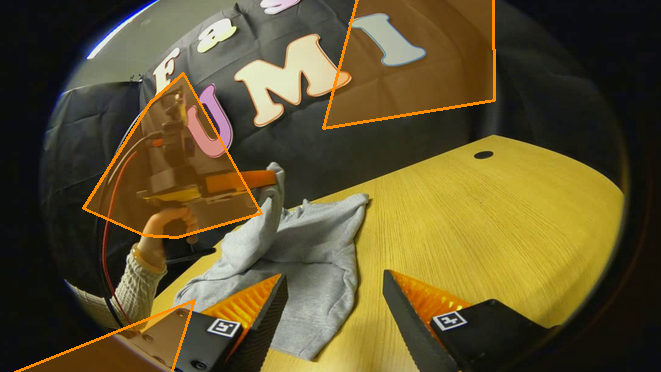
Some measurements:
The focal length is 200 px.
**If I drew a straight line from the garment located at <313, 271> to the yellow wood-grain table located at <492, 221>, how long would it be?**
about 11.0 inches

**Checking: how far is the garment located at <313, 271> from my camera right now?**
about 11.1 inches

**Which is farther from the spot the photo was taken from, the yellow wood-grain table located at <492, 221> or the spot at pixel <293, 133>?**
the spot at pixel <293, 133>

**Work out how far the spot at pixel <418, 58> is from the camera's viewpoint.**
about 18.9 inches

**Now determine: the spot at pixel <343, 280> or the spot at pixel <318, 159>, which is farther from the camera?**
the spot at pixel <318, 159>

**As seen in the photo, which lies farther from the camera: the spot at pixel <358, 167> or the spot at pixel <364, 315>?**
the spot at pixel <358, 167>

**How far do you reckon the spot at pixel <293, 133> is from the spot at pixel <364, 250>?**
about 20.0 inches

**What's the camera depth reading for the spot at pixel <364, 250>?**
about 11.4 inches

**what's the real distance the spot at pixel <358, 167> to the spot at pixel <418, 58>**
about 19.6 inches

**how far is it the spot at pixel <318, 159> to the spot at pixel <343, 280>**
about 20.0 inches

